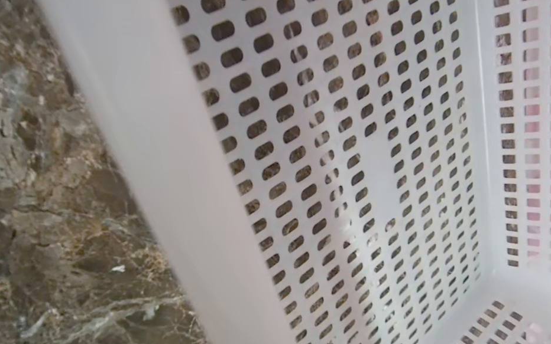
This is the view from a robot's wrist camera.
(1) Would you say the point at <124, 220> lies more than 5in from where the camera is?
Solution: Yes
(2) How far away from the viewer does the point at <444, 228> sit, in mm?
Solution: 261mm
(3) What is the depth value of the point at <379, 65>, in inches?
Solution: 8.4in
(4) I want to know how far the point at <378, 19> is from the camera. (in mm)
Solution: 207mm
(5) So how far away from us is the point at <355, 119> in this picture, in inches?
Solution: 8.2in
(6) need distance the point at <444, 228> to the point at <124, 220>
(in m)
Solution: 0.202m
